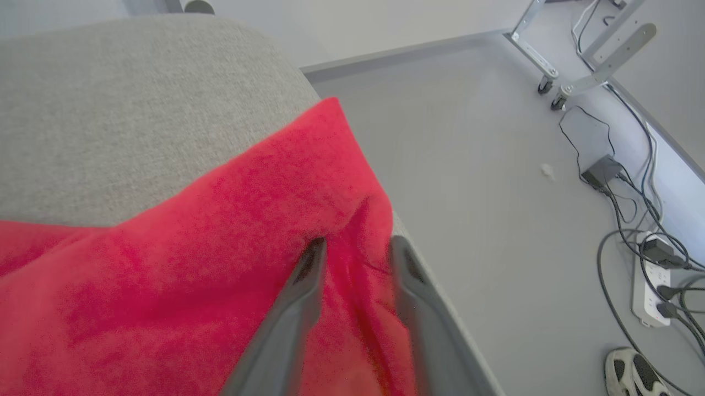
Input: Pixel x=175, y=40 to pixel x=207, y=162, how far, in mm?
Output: It comes to 109 mm.
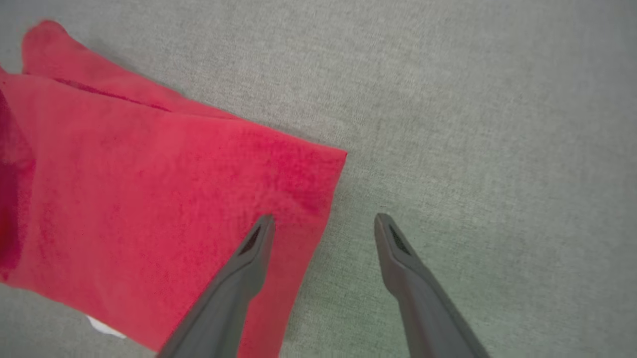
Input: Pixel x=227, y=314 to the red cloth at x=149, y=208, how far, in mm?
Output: It comes to 91 mm.
